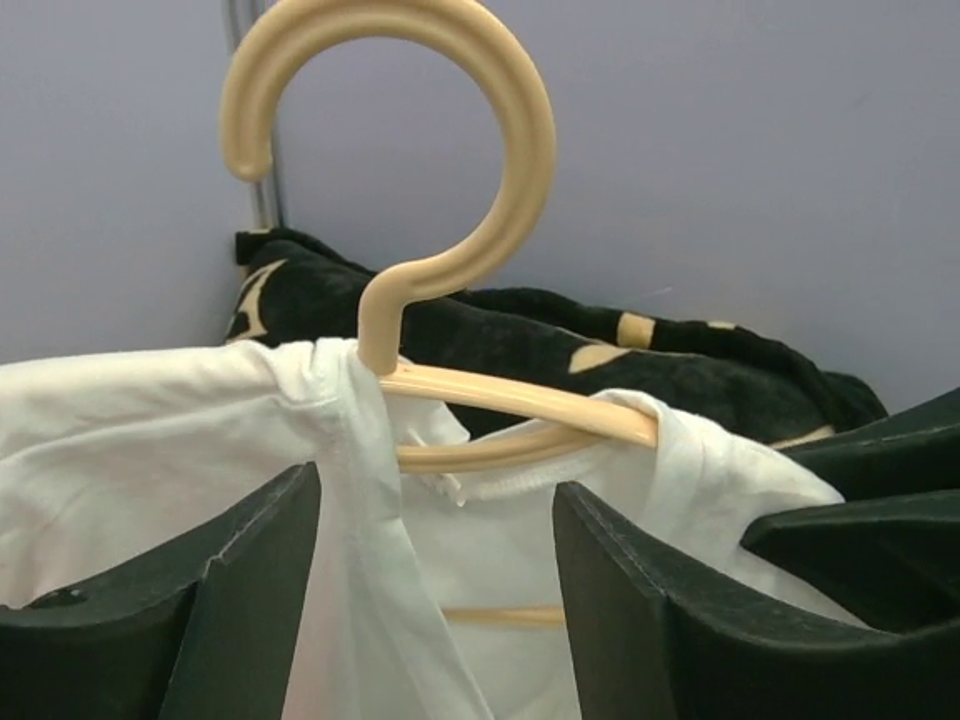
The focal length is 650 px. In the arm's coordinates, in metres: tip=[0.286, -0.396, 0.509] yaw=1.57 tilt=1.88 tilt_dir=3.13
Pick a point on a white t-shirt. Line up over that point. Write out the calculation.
White t-shirt: pixel (44, 474)
Going straight down, the gripper lands at: (439, 681)
Error right in the picture ≈ -0.096 m
Error up in the picture ≈ 0.006 m
Picture right, in the arm's axes = (cos(yaw), sin(yaw)) = (cos(1.57), sin(1.57)) = (0.001, 1.000)
Picture up, in the arm's axes = (-sin(yaw), cos(yaw)) = (-1.000, 0.001)
Move = error right × picture right + error up × picture up = -0.096 × (0.001, 1.000) + 0.006 × (-1.000, 0.001) = (-0.006, -0.096) m
Goal = tip + move = (0.286, -0.396) + (-0.006, -0.096) = (0.280, -0.492) m
Distance to move = √((-0.006)² + (-0.096)²) = 0.096 m
Lined up before moving (within 0.02 m)? 0.096 ≥ 0.02, so no
